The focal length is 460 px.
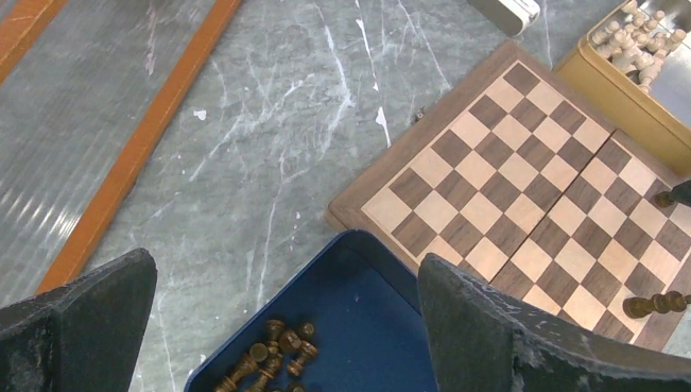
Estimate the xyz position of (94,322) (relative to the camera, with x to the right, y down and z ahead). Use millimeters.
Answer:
(-59, 30, 101)

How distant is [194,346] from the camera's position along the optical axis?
353 mm

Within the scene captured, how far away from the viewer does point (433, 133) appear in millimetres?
445

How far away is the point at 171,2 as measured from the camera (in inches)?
18.36

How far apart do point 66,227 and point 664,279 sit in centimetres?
52.9

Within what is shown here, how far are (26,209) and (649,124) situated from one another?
1.946 ft

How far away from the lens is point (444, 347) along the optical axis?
0.122m

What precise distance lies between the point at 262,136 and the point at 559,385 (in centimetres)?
39.1

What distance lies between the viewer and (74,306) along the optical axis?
9.2 cm

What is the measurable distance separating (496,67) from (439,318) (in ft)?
1.393

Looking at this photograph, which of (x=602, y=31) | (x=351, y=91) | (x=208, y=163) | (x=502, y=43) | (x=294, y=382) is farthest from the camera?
(x=602, y=31)

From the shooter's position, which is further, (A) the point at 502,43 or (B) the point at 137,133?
(A) the point at 502,43

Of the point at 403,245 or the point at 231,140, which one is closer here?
the point at 403,245

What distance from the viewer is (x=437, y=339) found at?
0.128 metres

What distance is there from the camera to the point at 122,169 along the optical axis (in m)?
0.369

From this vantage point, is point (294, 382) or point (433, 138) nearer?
point (294, 382)

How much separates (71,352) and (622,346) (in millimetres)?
104

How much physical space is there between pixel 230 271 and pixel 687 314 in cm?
42.8

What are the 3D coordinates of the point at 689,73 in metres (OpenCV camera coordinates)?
(0.404, -0.144, 0.579)

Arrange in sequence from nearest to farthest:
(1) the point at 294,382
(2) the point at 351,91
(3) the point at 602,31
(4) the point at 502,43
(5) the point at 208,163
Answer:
1. (1) the point at 294,382
2. (5) the point at 208,163
3. (2) the point at 351,91
4. (4) the point at 502,43
5. (3) the point at 602,31

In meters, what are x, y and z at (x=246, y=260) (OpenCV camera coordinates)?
(-0.085, 0.056, 0.387)

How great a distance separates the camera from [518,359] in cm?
8.2

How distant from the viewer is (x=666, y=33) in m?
0.567
